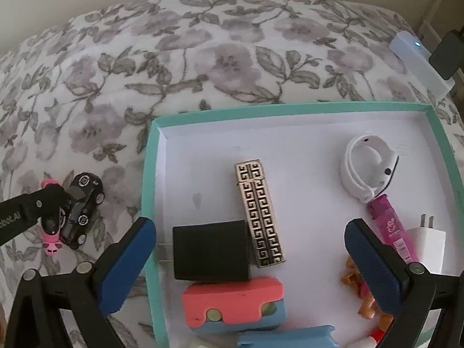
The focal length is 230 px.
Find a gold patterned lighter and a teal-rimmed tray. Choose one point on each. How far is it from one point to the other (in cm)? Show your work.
Gold patterned lighter: at (259, 213), depth ≈ 16.0 cm
Teal-rimmed tray: at (150, 172), depth ≈ 16.4 cm
Gap in the image plane ≈ 8.7 cm
Depth gap = 16.4 - 16.0 = 0.4 cm
Distance = sqrt(gap in the image plane^2 + depth gap^2) = sqrt(8.7^2 + 0.4^2) = 8.7 cm
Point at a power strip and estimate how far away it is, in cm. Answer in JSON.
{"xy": [422, 65], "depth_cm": 23.8}
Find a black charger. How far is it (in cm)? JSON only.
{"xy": [211, 249], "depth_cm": 13.7}
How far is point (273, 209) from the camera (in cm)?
17.6
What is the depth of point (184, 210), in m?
0.174
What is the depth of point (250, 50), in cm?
24.4
